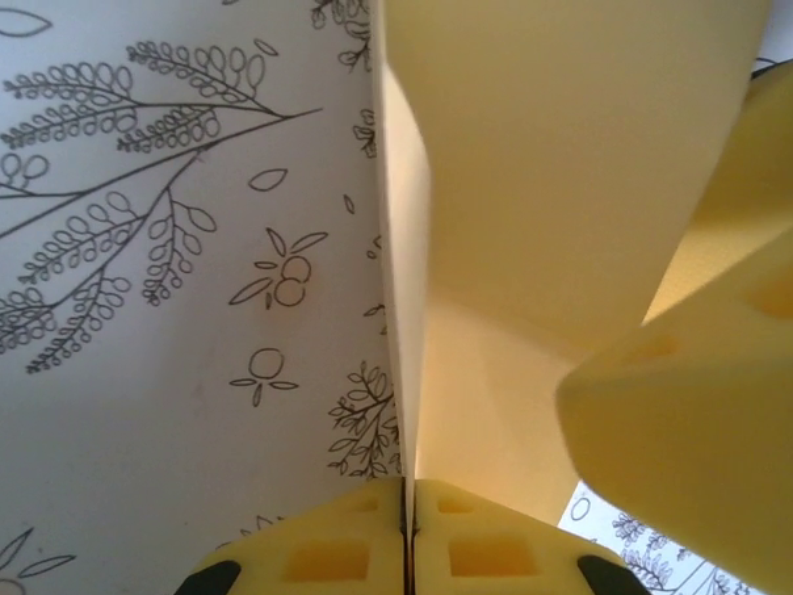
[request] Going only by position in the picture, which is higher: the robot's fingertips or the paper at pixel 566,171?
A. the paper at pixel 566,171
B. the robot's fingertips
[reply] A
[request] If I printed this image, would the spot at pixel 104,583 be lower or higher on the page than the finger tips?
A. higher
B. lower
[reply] B
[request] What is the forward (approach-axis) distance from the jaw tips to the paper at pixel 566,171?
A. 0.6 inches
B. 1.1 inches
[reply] B
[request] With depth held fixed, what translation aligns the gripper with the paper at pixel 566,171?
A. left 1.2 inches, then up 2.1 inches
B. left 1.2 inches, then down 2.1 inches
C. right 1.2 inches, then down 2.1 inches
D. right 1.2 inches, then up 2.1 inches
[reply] D
